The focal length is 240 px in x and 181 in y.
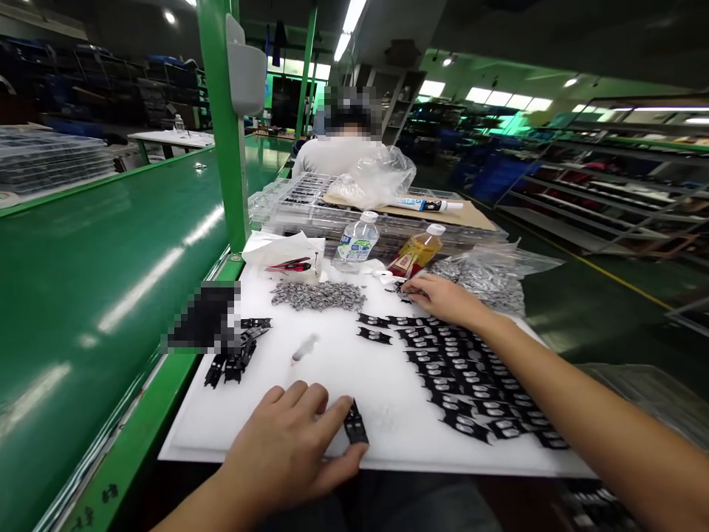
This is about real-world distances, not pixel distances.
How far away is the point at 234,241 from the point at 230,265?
73 millimetres

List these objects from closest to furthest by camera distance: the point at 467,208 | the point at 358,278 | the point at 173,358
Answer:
the point at 173,358
the point at 358,278
the point at 467,208

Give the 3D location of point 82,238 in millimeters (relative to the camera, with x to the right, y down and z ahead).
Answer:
(-1133, -154, 768)

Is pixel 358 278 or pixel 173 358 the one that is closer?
pixel 173 358

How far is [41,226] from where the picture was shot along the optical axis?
0.595 meters

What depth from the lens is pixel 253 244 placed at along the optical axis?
1.495 feet

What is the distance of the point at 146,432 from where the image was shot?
8.48 inches

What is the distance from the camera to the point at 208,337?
318 mm

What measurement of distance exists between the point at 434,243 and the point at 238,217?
415 mm

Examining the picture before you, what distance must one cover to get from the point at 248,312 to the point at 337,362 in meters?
0.176

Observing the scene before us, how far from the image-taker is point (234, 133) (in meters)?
0.337

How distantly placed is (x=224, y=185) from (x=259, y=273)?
0.767 feet

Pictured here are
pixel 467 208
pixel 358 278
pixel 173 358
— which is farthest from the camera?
pixel 467 208

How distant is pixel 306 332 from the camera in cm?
37.1

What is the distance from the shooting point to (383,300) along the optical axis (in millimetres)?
497

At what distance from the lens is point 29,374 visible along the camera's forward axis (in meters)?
1.094

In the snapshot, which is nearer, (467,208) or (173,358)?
(173,358)

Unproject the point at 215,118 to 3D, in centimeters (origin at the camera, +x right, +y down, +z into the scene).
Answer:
(-20.3, -29.0, 31.2)

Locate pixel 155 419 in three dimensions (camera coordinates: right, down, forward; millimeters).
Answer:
(-229, 237, 227)

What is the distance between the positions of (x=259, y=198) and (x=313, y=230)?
0.688 feet

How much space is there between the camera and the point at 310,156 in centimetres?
105.6

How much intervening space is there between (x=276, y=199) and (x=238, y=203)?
14.3 centimetres
